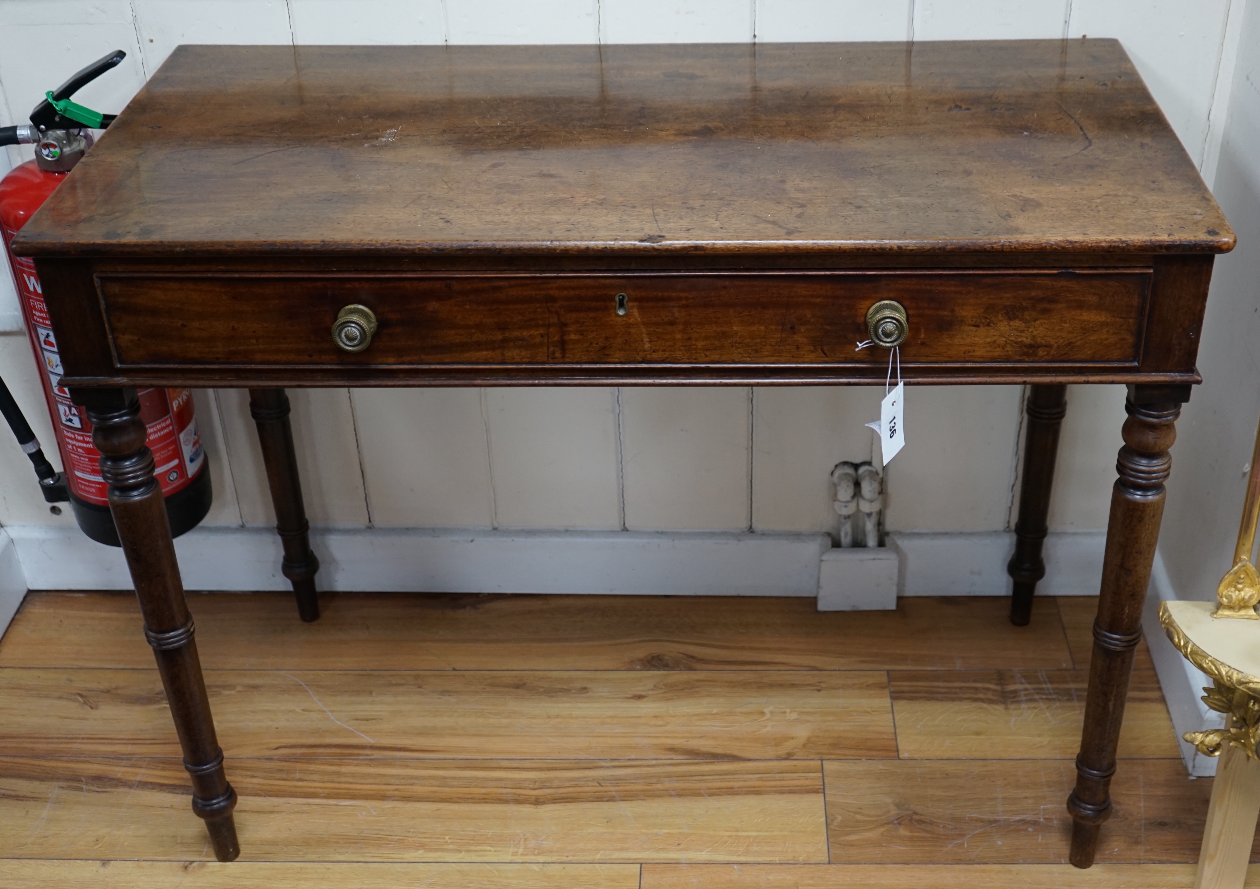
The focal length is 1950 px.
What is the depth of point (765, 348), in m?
1.610
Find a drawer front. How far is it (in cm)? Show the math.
Location: (619, 337)
Edges: (105, 314), (1140, 314)
Span in the image = 1140 - 105 = 1035 px
Real span ≈ 85.1 cm
Distance from the camera = focal length * real span / span in the image = 1950 * 85.1 / 1035 = 160.3 cm
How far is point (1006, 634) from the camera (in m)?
2.196
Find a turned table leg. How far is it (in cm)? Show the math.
Location: (1120, 598)
Edges: (1079, 866), (1158, 386)
Span in the image = sqrt((1158 - 1079)^2 + (866 - 386)^2) = 486 px
Real span ≈ 42.6 cm
Distance from the camera = focal length * real span / span in the image = 1950 * 42.6 / 486 = 170.9 cm
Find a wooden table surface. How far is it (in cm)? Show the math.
Location: (630, 261)
Edges: (21, 252), (1230, 243)
Span in the image = sqrt((1230 - 21)^2 + (252 - 243)^2) = 1209 px
Real span ≈ 100.9 cm
Distance from the camera = focal length * real span / span in the image = 1950 * 100.9 / 1209 = 162.7 cm
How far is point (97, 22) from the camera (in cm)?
195.4
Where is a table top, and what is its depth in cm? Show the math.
Location: (633, 154)
Edges: (50, 198), (1179, 154)
Span in the image = sqrt((1179 - 50)^2 + (198 - 154)^2) = 1130 px
Real span ≈ 97.7 cm
Distance from the camera = focal length * real span / span in the image = 1950 * 97.7 / 1130 = 168.6 cm
